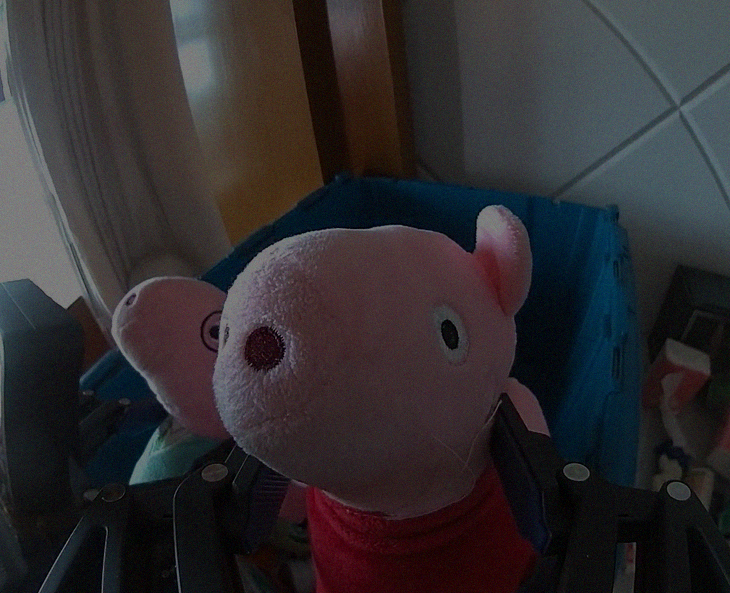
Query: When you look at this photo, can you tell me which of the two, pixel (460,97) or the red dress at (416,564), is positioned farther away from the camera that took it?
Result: pixel (460,97)
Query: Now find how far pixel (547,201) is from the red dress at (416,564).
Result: 44.5 cm
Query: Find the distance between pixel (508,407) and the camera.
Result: 9.7 cm
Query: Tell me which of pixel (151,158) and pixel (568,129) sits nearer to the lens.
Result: pixel (568,129)
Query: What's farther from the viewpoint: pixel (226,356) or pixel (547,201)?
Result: pixel (547,201)
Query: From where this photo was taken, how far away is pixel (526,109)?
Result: 47.9 cm
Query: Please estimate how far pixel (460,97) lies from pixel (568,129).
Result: 18.1 cm
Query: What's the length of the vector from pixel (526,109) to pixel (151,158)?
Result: 115.7 cm
